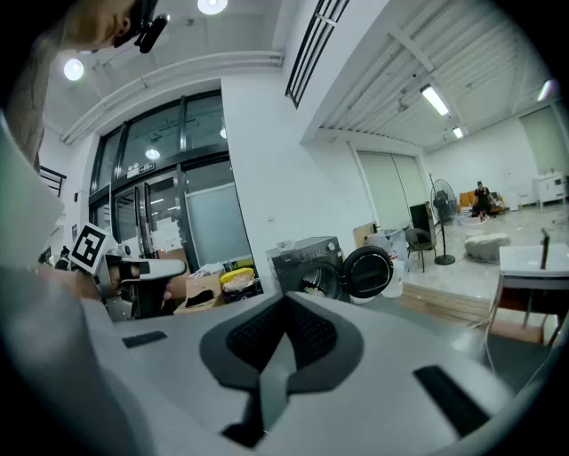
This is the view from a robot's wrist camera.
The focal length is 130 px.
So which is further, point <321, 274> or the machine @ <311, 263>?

Point <321, 274>

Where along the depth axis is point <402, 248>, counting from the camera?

174 cm

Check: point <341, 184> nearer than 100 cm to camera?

No

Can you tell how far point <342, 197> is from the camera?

216 cm

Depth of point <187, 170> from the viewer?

201 cm

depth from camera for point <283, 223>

190 cm

